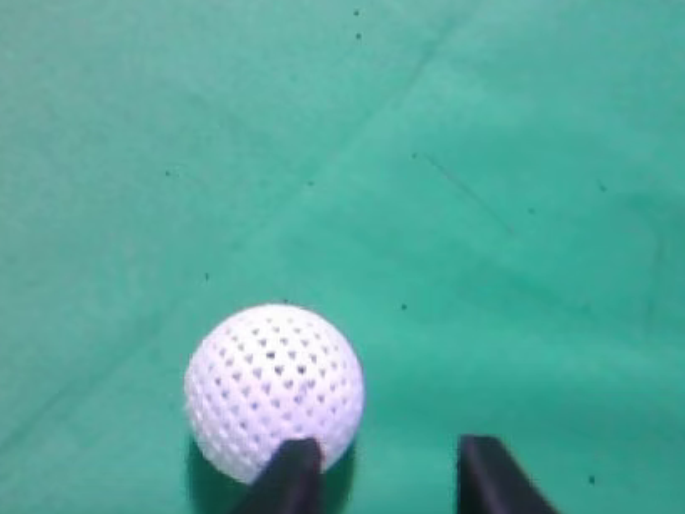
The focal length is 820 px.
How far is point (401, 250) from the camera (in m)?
0.21
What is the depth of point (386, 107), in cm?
21.2
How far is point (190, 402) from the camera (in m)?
0.17
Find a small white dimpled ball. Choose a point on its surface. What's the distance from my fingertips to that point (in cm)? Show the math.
Where the fingertips would meet: at (395, 502), depth: about 12.0 cm
Small white dimpled ball: at (273, 375), depth: about 16.7 cm
Forward = object depth - fingertip depth = 16.7 - 12.0 = 4.7 cm
Right of the fingertips: about -2.4 cm
Down from the fingertips: about -1.3 cm
Distance = sqrt(forward^2 + right^2 + down^2) = sqrt(4.7^2 + (-2.4)^2 + (-1.3)^2) = 5.4 cm
